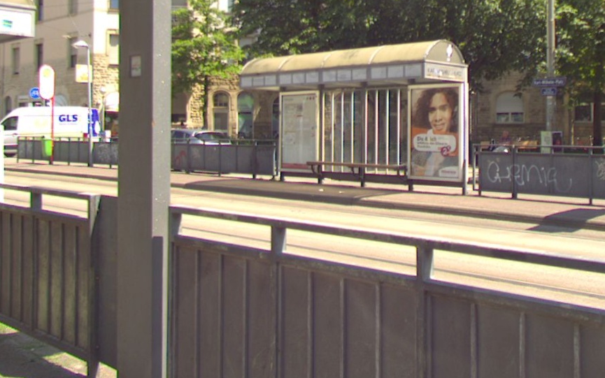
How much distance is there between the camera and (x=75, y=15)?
45.2m

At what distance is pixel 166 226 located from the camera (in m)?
10.7

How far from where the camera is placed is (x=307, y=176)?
1634cm

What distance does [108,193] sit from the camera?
16.4 meters

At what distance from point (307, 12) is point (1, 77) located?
1295 inches

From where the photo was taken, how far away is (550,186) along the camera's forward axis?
12.1 m

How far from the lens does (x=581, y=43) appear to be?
2392 cm

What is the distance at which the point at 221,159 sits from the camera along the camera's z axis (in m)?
18.7

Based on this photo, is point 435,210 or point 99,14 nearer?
point 435,210

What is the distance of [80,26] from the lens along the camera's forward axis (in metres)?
44.9

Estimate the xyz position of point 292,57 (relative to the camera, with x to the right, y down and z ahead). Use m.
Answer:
(-0.21, -2.77, 15.00)

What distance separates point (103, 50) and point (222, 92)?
7.79 meters

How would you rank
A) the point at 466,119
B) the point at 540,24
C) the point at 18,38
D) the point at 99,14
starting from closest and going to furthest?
the point at 18,38, the point at 466,119, the point at 540,24, the point at 99,14

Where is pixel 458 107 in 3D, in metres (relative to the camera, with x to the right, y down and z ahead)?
(3.01, -1.53, 13.22)

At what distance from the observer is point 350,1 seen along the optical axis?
30.8 metres

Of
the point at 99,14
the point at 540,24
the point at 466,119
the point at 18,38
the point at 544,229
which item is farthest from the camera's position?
the point at 99,14

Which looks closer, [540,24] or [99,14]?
[540,24]

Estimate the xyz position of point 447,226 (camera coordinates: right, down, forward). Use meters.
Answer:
(2.18, 0.53, 10.45)

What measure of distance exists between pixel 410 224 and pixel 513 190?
296 cm

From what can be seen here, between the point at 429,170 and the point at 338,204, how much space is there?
2037 millimetres

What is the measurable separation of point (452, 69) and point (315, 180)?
470 cm

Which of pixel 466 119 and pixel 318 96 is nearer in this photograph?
pixel 466 119

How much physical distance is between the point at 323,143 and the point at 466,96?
13.1 ft
